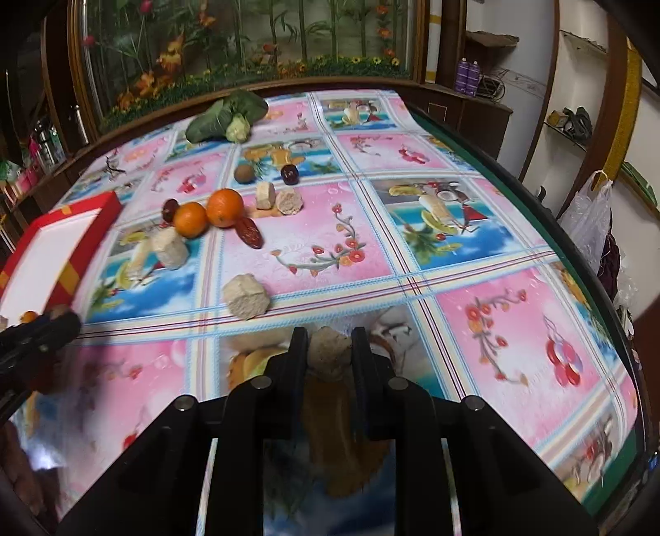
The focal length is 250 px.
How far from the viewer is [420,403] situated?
0.208ft

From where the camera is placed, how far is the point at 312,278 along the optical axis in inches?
6.48

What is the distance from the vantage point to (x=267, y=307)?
0.15 meters

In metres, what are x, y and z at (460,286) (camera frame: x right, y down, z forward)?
(0.092, 0.010, 0.158)

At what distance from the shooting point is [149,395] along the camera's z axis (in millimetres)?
109

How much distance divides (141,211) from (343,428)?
0.29m

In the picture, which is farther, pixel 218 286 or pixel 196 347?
pixel 218 286

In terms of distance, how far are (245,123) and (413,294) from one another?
32.9 cm

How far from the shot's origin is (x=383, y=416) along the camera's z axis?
0.210 feet

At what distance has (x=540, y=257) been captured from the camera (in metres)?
0.17

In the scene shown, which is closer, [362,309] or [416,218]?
[362,309]

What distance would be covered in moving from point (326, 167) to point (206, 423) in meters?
0.26

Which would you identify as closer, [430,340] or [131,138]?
[430,340]

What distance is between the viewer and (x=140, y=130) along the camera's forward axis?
2.734 feet

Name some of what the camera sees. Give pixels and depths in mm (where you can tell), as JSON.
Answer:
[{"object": "white plastic bag", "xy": [590, 215]}, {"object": "pale beige chunk", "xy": [328, 351], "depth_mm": 110}]

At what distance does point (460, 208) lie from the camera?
0.708 feet

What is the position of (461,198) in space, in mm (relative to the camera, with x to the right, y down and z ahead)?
(138, -75, 227)

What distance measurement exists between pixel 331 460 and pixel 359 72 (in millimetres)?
1328
